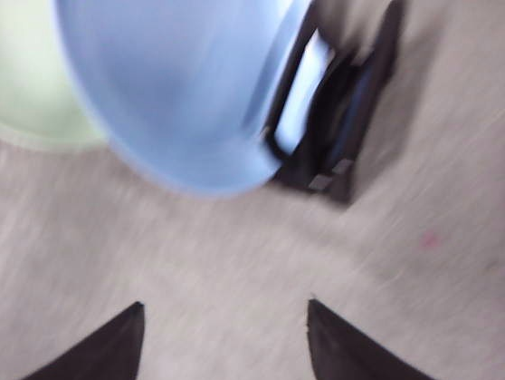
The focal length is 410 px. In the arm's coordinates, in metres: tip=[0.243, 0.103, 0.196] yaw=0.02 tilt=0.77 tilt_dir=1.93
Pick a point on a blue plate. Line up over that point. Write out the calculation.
Blue plate: pixel (176, 77)
Spot straight below the gripper: (300, 343)
Offset right in the picture ≈ -0.057 m
Offset up in the picture ≈ 0.155 m
Picture right, in the arm's axes = (cos(yaw), sin(yaw)) = (cos(0.02), sin(0.02)) = (1.000, 0.020)
Picture up, in the arm's axes = (-sin(yaw), cos(yaw)) = (-0.020, 1.000)
Move = offset right × picture right + offset up × picture up = -0.057 × (1.000, 0.020) + 0.155 × (-0.020, 1.000) = (-0.060, 0.154) m
Goal = tip + move = (0.243, 0.103) + (-0.060, 0.154) = (0.183, 0.257) m
Distance to move = √((-0.060)² + 0.154²) = 0.165 m
Already lined up (within 0.02 m)? 0.165 ≥ 0.02, so no
